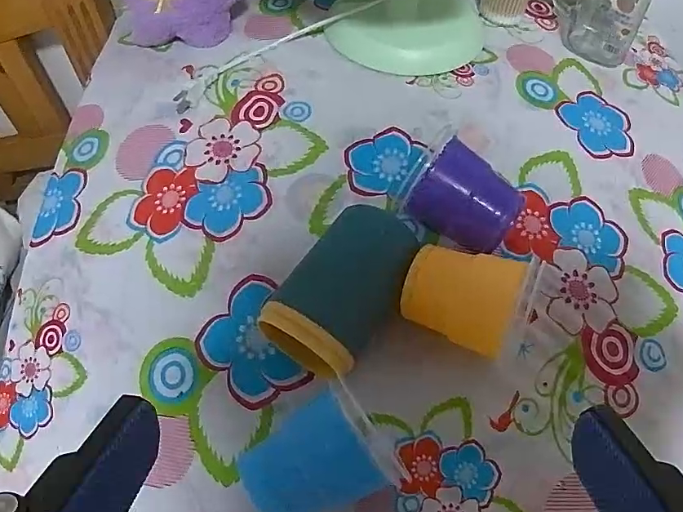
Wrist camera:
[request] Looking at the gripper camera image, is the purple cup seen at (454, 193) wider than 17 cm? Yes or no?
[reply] no
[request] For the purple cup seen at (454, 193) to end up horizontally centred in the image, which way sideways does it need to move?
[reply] left
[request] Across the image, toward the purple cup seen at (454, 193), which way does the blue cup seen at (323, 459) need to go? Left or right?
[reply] right
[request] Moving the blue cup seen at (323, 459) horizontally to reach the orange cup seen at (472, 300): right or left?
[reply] right
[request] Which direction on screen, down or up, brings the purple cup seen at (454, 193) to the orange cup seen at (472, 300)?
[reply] down
